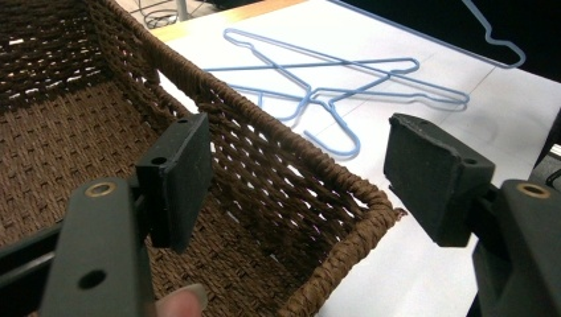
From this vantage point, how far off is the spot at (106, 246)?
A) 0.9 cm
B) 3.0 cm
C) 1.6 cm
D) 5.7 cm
D
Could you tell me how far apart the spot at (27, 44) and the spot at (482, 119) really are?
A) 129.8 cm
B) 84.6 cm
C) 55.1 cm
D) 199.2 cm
C
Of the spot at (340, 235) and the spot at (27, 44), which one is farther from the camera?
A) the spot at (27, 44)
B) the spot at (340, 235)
A
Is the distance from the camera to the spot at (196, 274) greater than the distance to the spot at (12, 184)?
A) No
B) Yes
A
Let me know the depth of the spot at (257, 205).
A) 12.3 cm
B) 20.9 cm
B
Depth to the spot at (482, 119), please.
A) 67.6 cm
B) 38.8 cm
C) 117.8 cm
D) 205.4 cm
B
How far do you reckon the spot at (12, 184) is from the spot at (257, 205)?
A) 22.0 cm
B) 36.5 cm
A
